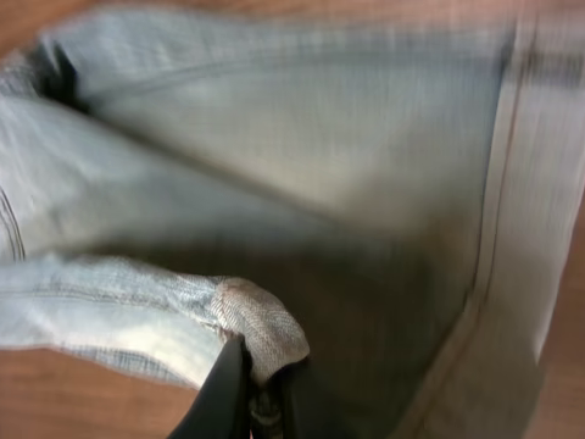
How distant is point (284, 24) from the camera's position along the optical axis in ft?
0.64

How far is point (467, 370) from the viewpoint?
19.7 cm

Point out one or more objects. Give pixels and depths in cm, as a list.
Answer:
- shorts [302, 134]: 20.4 cm

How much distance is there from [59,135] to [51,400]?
24.0 centimetres

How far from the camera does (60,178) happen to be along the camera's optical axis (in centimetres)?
25.6

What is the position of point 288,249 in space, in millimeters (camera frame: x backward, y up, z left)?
(-221, -17, 3)

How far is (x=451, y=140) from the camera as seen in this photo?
0.18 metres

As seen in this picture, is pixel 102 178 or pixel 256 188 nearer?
pixel 256 188

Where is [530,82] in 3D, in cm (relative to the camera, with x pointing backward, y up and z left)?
(-16.8, 5.6, -9.7)

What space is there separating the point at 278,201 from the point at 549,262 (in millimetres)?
128

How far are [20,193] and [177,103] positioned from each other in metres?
0.14

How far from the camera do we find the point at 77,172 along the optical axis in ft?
0.83

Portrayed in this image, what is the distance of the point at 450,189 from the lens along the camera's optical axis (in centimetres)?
18.7

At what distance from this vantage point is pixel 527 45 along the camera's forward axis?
166 mm

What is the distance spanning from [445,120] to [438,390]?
13.1 centimetres

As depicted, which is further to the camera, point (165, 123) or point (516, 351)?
point (165, 123)

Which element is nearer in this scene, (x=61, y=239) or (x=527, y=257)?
(x=527, y=257)

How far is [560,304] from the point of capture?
0.601 feet
